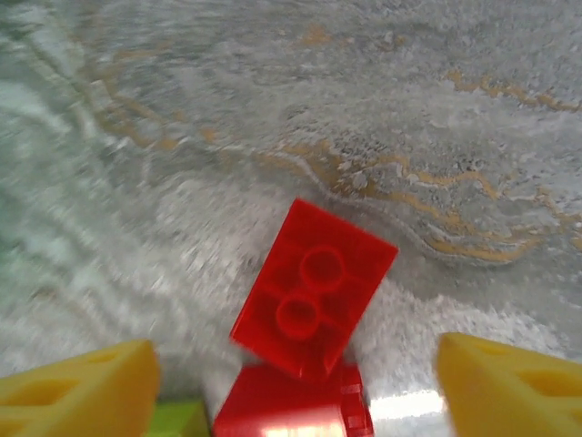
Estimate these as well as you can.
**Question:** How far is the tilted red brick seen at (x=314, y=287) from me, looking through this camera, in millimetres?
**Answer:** Approx. 101 mm

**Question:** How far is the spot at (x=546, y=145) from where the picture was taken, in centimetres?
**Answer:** Approx. 10.9 cm

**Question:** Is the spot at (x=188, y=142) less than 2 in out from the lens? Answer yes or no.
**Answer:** No

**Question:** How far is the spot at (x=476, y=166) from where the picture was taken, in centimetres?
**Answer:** Approx. 11.3 cm

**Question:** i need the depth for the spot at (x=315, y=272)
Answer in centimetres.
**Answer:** Approx. 10.1 cm

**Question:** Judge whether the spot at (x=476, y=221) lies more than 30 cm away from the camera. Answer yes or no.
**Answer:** No

